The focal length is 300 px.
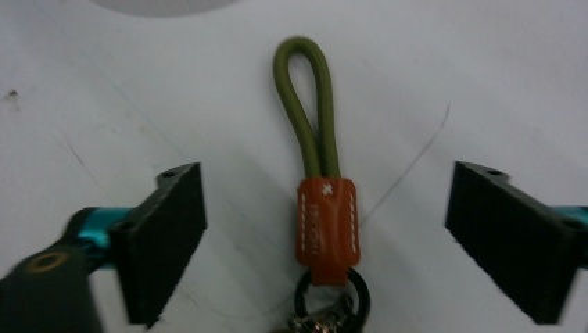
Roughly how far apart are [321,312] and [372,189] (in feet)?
0.17

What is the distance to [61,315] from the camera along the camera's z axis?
0.143ft

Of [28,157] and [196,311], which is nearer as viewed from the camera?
[196,311]

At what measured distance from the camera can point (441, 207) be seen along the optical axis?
121 millimetres

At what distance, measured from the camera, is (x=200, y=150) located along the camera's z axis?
135mm

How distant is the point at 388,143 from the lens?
12.8 cm

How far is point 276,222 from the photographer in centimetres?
12.5

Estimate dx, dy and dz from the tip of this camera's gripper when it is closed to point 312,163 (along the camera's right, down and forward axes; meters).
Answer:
(-0.001, -0.008, 0.010)

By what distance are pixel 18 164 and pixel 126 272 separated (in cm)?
12.8

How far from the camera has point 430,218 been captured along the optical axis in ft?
0.39

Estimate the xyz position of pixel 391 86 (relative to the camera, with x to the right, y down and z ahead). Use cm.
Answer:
(4.4, -3.5, 13.4)

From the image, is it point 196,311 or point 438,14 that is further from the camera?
point 438,14

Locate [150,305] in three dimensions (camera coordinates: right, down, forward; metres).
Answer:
(-0.031, 0.030, 0.065)

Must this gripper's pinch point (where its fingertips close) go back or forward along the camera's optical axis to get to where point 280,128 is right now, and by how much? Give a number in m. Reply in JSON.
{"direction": "forward", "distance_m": 0.022}

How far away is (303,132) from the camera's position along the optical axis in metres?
0.13

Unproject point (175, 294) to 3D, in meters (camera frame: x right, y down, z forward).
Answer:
(-0.048, 0.052, 0.122)

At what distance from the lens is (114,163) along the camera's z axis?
0.14 m

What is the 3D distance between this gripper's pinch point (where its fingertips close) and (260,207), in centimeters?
2.9

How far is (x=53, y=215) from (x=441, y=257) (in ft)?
0.55

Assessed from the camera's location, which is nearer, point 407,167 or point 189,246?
point 189,246

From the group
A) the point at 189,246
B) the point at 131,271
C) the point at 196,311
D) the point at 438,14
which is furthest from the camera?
the point at 438,14

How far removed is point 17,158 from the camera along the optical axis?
14.2 centimetres

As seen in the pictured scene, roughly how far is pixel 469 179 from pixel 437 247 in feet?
0.14

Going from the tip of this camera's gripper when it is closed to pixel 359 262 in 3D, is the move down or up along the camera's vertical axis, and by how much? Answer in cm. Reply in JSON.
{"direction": "down", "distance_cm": 3.2}

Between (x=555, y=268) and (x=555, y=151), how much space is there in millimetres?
86

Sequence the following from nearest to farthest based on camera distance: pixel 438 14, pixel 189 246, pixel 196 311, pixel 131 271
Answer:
pixel 131 271 < pixel 189 246 < pixel 196 311 < pixel 438 14

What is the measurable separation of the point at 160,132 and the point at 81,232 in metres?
0.08
